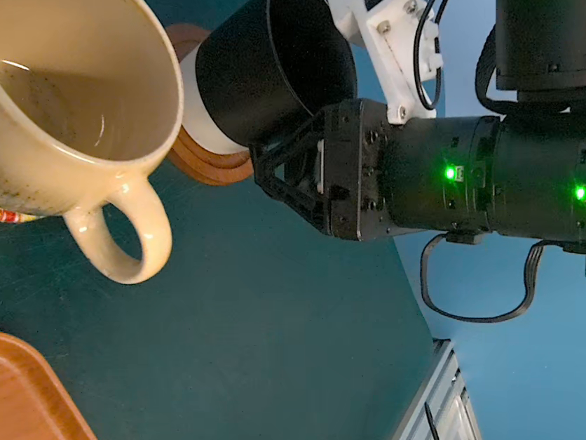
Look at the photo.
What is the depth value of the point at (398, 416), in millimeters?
487 millimeters

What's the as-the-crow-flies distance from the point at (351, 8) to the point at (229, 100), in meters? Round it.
0.09 meters

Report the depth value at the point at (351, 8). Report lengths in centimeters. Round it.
26 centimeters

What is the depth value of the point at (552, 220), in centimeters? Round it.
18 centimeters

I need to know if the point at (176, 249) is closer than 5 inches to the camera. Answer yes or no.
No

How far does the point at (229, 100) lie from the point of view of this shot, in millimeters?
302 millimeters

